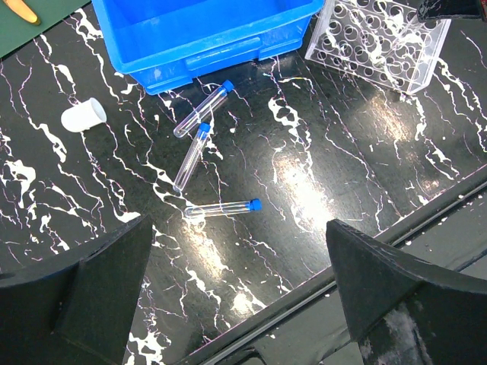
Query: What lateral direction should the gripper take to approach the big blue compartmented plastic bin at pixel (164, 42)?
Result: left
Query: If the robot picked up the small white cap at pixel (87, 114), would it need to carry it left or right to reach the big blue compartmented plastic bin at pixel (164, 42)?
Result: right
